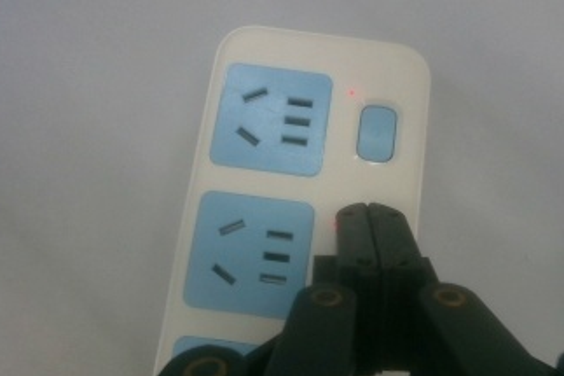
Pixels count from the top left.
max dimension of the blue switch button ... 1.9 centimeters
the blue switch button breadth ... 1.2 centimeters
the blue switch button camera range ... 12.0 centimeters
